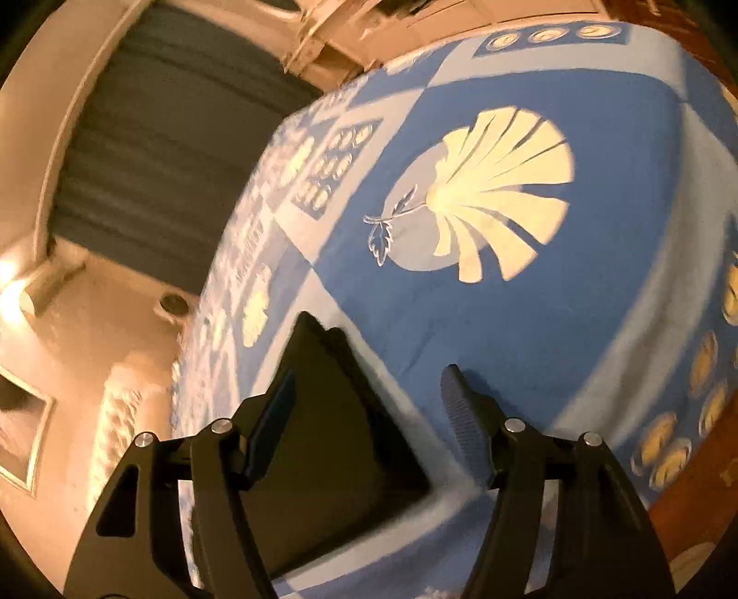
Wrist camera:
<question>Distance of the bedspread at column 600, row 323 from the lens? Use millimetres. Roughly is fine.</question>
<answer>80mm</answer>
<question>What's the camera's distance to the spot at column 412, row 350? Use millimetres. Roughly is fine.</question>
<answer>149mm</answer>
<question>The spot at column 163, row 173 — depth? Use millimetres. Roughly is fine.</question>
<answer>2096mm</answer>
<question>At what distance from the camera does the spot at column 250, row 131 appear? Use millimetres. Roughly is fine.</question>
<answer>2311mm</answer>
<question>Which object has the greater depth, the spot at column 326, row 159 or the spot at column 562, row 99?</question>
<answer>the spot at column 326, row 159</answer>
<question>please estimate depth for the spot at column 513, row 351
Use millimetres. Roughly is fine.</question>
<answer>107mm</answer>
<question>Estimate how far from the lens the pants at column 342, row 443 is. Use millimetres. Roughly is fine.</question>
<answer>157mm</answer>
<question>In this picture, how far from the camera is the spot at column 382, row 95? Use millimetres. Roughly is fine.</question>
<answer>306mm</answer>
